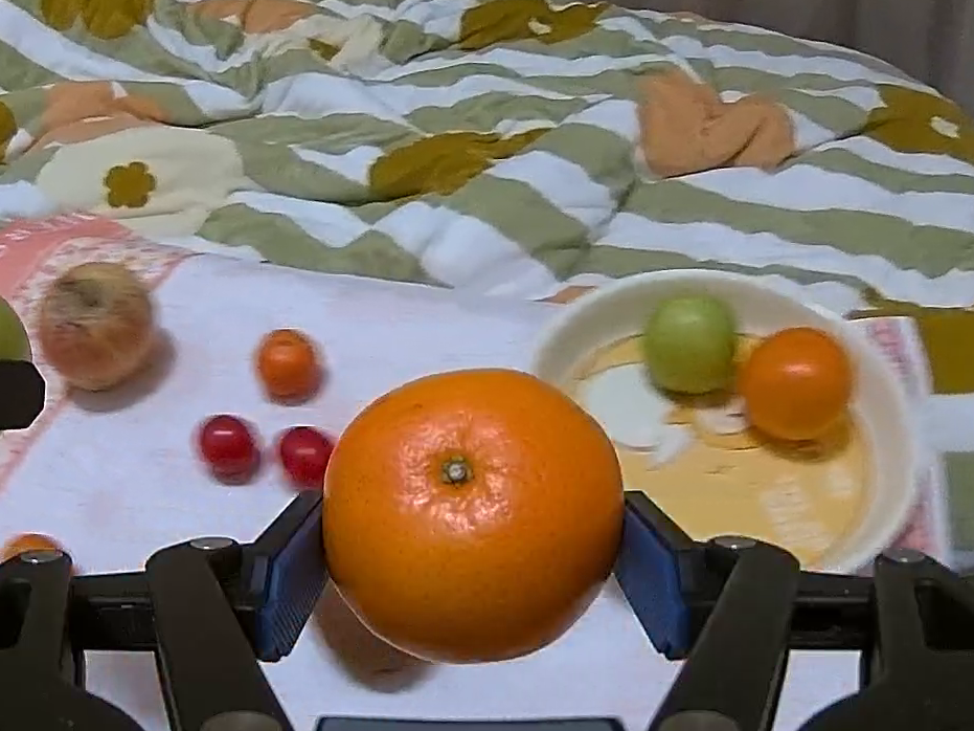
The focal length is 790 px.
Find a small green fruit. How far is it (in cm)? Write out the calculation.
Location: (687, 344)
Opposite edges: (688, 295), (692, 399)
Size in pixels = √((692 - 688)² + (399 - 295)²) = 104 px
True size ≈ 5.3 cm
Distance = focal length × true size / size in pixels = 790 × 5.3 / 104 = 40.3 cm
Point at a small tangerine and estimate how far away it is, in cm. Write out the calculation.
Location: (289, 363)
Opposite edges: (289, 329), (289, 404)
Size in pixels = 404 - 329 = 75 px
True size ≈ 4.0 cm
Distance = focal length × true size / size in pixels = 790 × 4.0 / 75 = 42.1 cm
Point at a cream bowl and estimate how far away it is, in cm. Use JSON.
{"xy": [889, 503], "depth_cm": 31.7}
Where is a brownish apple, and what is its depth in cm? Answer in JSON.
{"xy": [96, 338], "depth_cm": 38.5}
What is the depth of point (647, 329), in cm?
39.0
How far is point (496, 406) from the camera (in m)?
0.12
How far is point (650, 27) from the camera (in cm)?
120.7
